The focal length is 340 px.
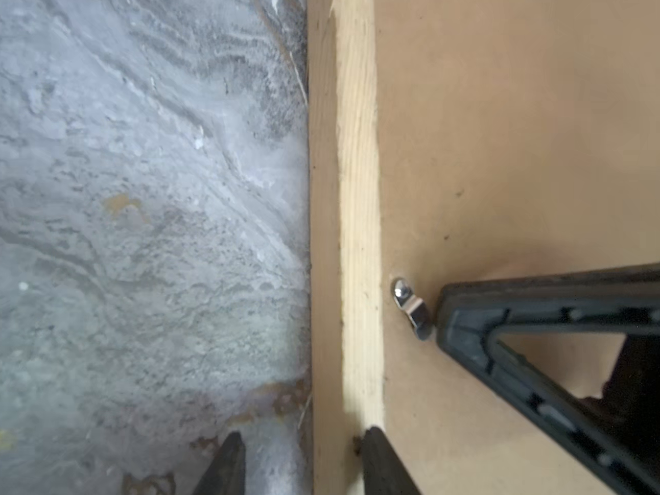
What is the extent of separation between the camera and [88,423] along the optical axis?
8.3 centimetres

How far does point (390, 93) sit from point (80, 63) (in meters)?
0.094

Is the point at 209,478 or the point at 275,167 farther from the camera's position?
the point at 275,167

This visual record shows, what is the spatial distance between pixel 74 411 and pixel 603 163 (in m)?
0.223

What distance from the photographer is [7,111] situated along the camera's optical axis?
8.0 cm

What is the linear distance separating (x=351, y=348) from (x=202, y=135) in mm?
73

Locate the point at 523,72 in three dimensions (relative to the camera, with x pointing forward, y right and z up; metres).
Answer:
(0.151, 0.079, 0.068)

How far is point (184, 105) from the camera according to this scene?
0.100 metres

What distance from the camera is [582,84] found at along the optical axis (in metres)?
0.167

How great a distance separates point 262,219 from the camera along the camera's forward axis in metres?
0.109

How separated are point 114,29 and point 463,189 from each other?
12.3cm

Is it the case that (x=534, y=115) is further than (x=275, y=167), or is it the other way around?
(x=534, y=115)

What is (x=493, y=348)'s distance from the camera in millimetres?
102

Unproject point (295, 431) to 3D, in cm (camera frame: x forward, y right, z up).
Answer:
(10.9, -1.2, -5.5)

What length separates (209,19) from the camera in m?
0.105

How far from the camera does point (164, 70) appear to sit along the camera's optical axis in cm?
9.8

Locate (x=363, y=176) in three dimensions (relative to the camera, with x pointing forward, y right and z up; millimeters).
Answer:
(103, 9, 19)

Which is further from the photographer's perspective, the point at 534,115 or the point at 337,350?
the point at 534,115

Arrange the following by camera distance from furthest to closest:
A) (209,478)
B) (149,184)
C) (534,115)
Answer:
(534,115)
(149,184)
(209,478)

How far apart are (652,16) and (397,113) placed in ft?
0.588

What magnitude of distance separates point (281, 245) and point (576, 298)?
8.3 cm

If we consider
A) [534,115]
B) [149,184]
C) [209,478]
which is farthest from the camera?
[534,115]

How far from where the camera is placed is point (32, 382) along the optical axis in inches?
3.09
